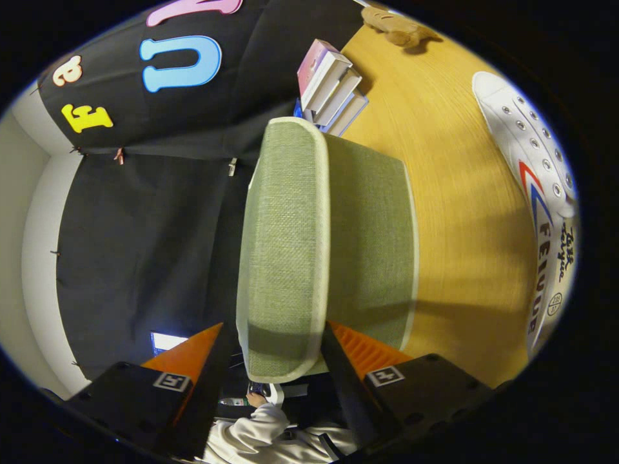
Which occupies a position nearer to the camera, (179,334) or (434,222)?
(434,222)

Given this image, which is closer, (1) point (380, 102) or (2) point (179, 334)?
(1) point (380, 102)

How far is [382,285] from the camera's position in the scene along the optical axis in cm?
18.4

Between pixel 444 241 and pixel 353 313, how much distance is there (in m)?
0.121

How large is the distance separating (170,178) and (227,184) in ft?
1.043

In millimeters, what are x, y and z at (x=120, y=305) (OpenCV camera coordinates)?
(-957, 440, 702)

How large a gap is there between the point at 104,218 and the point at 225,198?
2.387 feet

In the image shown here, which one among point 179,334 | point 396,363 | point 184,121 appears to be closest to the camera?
point 396,363

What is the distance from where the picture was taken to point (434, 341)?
0.157 metres

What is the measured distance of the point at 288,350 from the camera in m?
0.116

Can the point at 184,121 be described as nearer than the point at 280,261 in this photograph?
No

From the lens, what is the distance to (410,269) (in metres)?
0.204

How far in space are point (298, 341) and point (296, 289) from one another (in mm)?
40

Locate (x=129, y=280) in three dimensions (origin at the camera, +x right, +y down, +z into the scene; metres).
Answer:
(-0.891, 0.275, 0.755)

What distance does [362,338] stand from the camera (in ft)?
0.360

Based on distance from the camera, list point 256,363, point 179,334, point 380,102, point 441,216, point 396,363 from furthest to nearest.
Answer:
point 179,334 → point 380,102 → point 441,216 → point 256,363 → point 396,363

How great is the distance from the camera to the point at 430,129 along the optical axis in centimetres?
19.6

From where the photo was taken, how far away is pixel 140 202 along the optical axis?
829 millimetres

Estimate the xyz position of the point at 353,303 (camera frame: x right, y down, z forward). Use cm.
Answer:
(3.8, 6.8, 16.6)

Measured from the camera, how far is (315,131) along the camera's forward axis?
0.145 meters

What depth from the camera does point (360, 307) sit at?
0.169 meters

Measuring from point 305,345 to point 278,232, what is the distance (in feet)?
0.280

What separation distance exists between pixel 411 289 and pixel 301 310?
0.140 m
